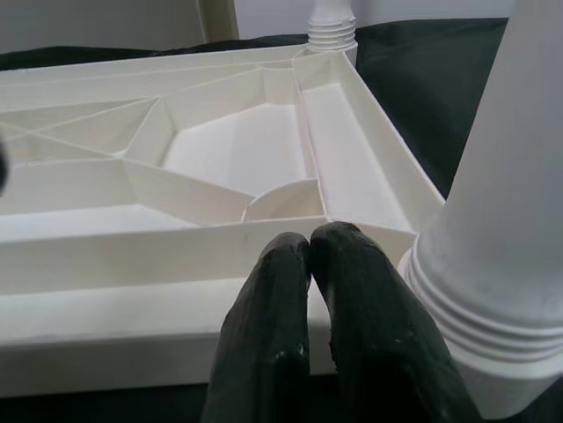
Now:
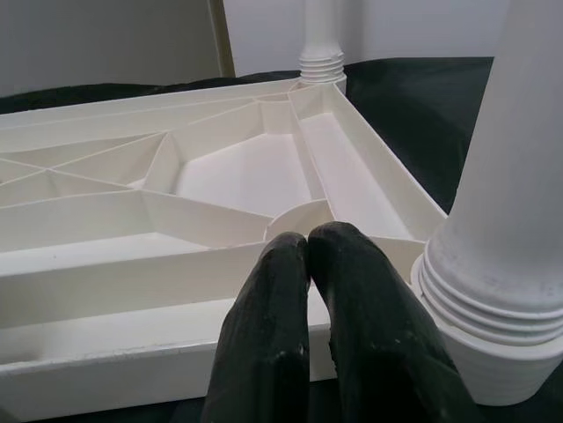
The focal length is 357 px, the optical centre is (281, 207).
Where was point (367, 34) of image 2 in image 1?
out of view
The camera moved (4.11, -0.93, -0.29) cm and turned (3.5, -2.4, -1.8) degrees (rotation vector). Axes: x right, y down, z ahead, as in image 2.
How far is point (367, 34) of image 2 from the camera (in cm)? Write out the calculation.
In image 1: out of view, so can't triangulate
Depth ≈ 52.6 cm
